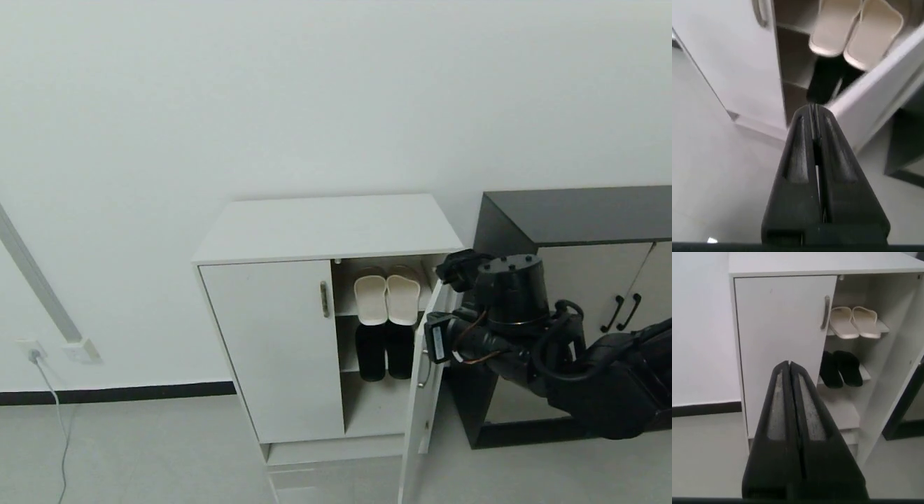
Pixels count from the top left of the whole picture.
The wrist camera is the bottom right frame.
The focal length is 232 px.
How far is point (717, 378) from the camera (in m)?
1.110
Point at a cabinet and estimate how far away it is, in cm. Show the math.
Pixel: (779, 327)
Edges: (737, 357), (921, 357)
Size in pixels = 921 - 737 = 184 px
Actual size: about 53.9 cm
Depth = focal length * actual size / size in pixels = 232 * 53.9 / 184 = 68.0 cm
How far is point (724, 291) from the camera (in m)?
0.843
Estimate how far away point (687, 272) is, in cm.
79.0
